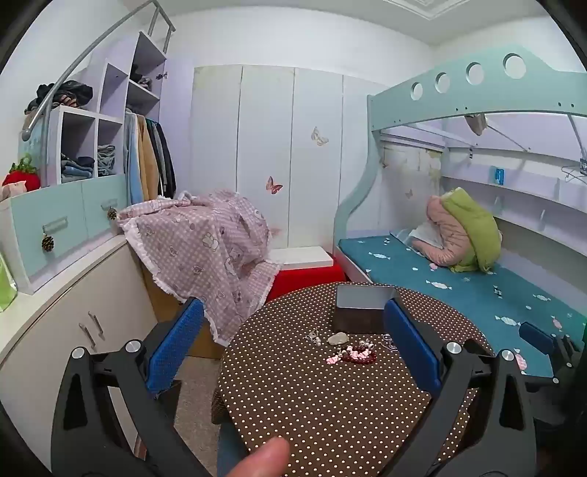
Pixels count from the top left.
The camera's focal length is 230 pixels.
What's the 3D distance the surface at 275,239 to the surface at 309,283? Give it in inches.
roughly 18.1 in
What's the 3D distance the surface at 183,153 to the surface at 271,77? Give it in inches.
roughly 34.2 in
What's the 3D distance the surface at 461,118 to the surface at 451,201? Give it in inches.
roughly 38.8 in
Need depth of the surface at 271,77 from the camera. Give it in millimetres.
roughly 1386 mm
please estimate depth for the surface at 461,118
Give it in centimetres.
roughly 145.9 cm
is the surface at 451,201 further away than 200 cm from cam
no
